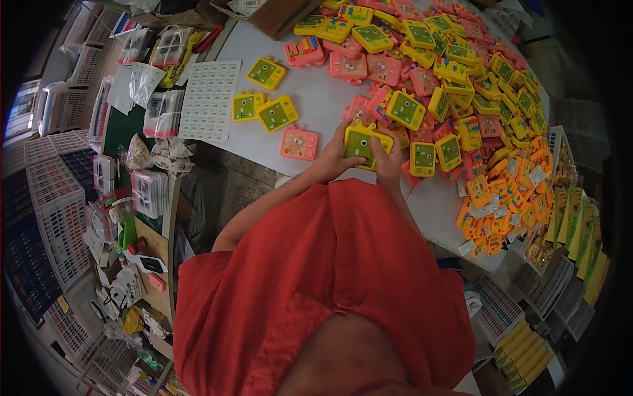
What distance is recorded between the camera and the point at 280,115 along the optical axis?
0.54 meters

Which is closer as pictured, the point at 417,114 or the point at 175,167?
the point at 417,114

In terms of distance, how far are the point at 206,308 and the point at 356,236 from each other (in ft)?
0.65

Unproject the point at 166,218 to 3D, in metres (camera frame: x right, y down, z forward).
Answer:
(-0.606, 0.053, 0.709)

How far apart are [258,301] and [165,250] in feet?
2.76

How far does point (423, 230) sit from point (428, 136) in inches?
13.42

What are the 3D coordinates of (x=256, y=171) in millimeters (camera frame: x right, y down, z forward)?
(-354, -233, 1353)

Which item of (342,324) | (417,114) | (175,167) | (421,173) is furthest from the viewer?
(175,167)

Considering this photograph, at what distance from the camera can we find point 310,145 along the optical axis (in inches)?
22.42

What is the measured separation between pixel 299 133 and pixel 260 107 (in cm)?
14.0

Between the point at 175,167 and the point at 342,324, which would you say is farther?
the point at 175,167

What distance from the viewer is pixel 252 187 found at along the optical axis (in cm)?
138.9

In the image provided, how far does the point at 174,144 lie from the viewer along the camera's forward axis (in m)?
0.60

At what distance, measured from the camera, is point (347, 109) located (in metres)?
0.53

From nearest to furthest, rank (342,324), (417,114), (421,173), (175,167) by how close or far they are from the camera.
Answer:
(342,324), (417,114), (421,173), (175,167)

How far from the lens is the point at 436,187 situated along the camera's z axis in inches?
23.45

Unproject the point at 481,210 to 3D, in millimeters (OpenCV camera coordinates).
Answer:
(629, 18, 531)

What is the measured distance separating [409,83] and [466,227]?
54.0cm

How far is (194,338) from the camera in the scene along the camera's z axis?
15.4 centimetres

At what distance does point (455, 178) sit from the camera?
557 mm

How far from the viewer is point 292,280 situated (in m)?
0.20

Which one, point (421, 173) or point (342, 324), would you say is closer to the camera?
point (342, 324)

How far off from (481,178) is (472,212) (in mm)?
127
